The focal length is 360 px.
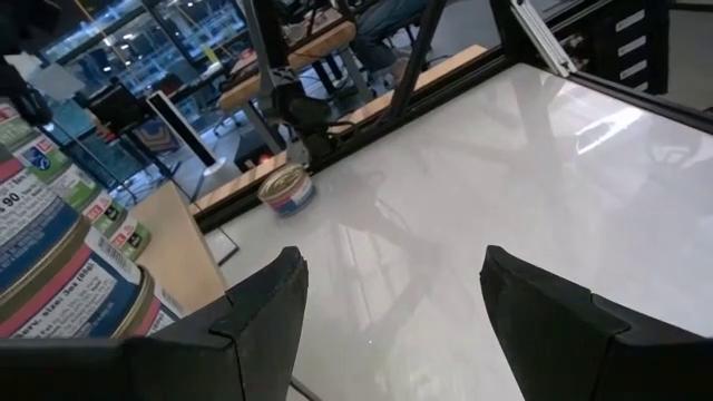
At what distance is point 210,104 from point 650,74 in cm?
404.7

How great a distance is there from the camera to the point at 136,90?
145.98 inches

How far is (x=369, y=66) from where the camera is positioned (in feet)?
7.593

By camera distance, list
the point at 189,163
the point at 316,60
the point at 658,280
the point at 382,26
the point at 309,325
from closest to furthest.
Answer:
the point at 658,280 < the point at 309,325 < the point at 316,60 < the point at 382,26 < the point at 189,163

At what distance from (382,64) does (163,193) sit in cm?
205.7

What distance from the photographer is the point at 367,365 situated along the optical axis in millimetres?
311

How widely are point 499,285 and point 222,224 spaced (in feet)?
2.139

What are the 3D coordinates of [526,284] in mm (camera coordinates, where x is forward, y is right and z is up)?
(80, 37, -18)

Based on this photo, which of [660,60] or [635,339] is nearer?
[635,339]

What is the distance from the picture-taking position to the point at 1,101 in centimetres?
28.0

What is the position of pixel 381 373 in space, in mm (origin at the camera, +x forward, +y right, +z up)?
(299, 18, -141)

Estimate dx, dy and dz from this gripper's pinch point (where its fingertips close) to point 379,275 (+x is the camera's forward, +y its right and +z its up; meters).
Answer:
(0.276, 0.010, -0.057)

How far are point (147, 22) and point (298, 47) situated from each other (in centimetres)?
281.4

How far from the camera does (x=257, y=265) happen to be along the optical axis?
0.513m

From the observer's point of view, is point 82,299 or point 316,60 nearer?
point 82,299

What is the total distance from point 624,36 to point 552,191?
1.383ft

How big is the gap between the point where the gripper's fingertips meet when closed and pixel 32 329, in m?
0.137

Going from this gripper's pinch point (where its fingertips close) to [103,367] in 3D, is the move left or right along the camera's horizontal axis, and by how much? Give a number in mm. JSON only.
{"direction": "left", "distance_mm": 36}

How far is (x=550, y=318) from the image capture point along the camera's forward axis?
7.2 cm

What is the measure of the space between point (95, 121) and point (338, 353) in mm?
4316

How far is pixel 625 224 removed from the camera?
0.970ft

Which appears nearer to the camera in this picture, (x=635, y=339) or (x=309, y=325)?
(x=635, y=339)

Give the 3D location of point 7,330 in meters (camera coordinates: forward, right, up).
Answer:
(0.128, -0.126, -0.045)

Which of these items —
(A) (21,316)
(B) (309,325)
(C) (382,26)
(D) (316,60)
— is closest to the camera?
(A) (21,316)

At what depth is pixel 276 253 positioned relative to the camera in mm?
515

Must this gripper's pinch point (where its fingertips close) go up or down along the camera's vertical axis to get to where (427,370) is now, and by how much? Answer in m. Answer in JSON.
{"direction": "down", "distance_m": 0.112}

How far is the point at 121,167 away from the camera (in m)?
4.117
